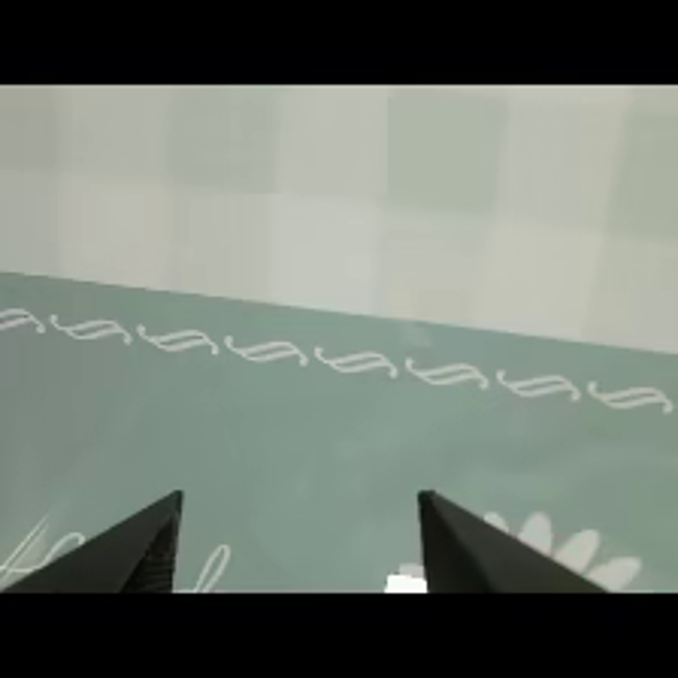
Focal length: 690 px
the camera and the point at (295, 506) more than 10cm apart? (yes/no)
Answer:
Yes.
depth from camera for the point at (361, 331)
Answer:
~27.8cm.
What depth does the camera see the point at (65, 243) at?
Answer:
~27.5cm.
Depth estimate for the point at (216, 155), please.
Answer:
~26.0cm.
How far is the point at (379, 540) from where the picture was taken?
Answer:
~30.7cm.
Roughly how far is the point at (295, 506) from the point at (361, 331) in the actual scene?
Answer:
~8.5cm.
